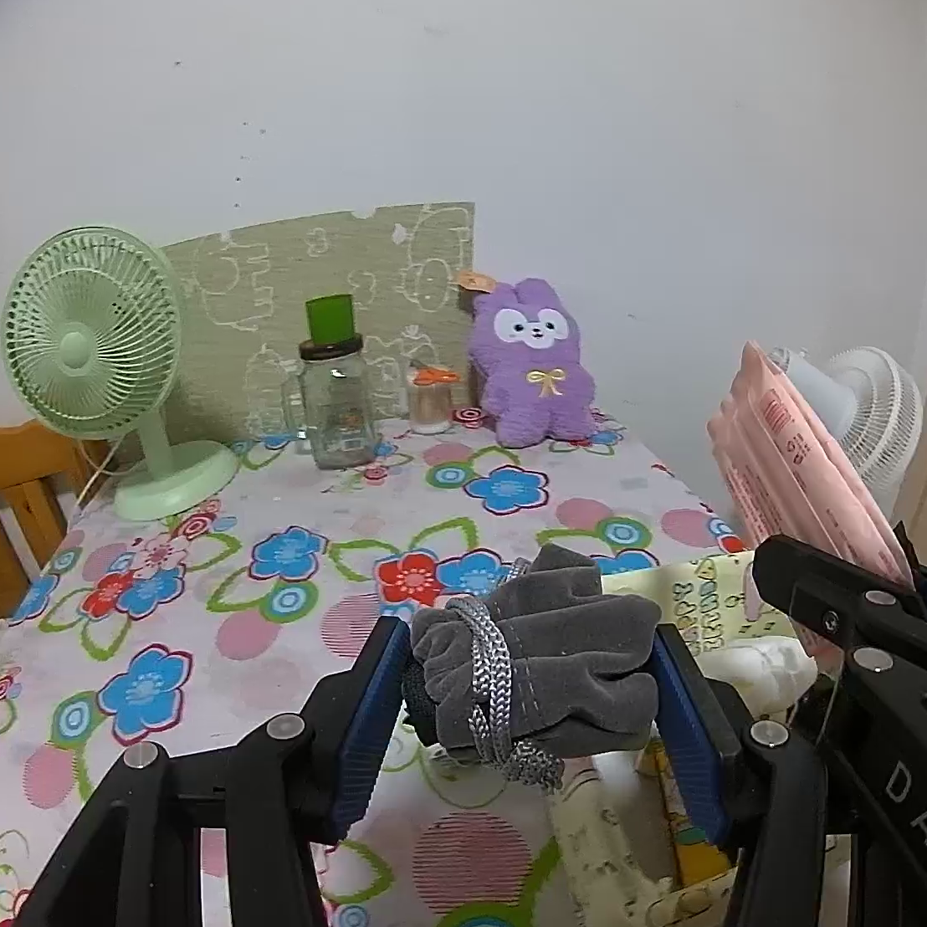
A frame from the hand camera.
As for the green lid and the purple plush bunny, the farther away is the purple plush bunny.
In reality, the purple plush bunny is 0.117 m wide.
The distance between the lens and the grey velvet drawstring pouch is 0.107 m.
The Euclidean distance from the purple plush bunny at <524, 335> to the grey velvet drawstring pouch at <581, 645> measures 0.523 m.
